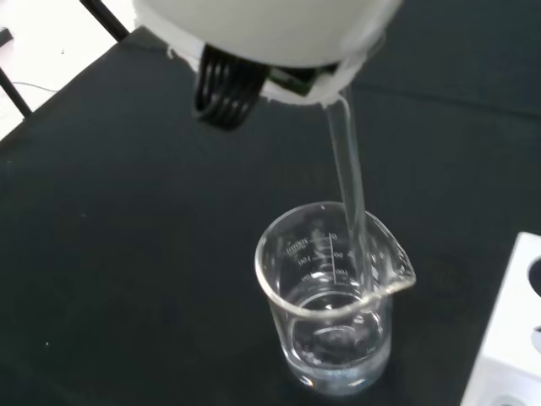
Camera-to-spot at pixel (258,112) range? Answer in cm. Return JSON. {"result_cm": 47.9}
Who is nearer to the camera, the spot at pixel (185,90) or the spot at pixel (167,385)? Return JSON. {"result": "spot at pixel (167,385)"}
From the camera's point of view, how much farther is the spot at pixel (30,72) than the spot at pixel (146,145)? Answer in cm. Return JSON. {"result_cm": 152.9}
What's the distance to the spot at pixel (228,234) from the camera position? Answer in cm. Return JSON. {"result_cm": 38.5}
Straight-line distance, the spot at pixel (258,112) to the spot at pixel (185,90)? Answer in cm. Return JSON. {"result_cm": 9.1}
Checking: how far is the spot at pixel (296,217) from my camera right now? Answer in cm. Return JSON. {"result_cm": 26.5}
Any idea how far the spot at pixel (228,234) is from the spot at pixel (30,72)? Answer in cm. Return JSON. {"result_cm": 192.0}
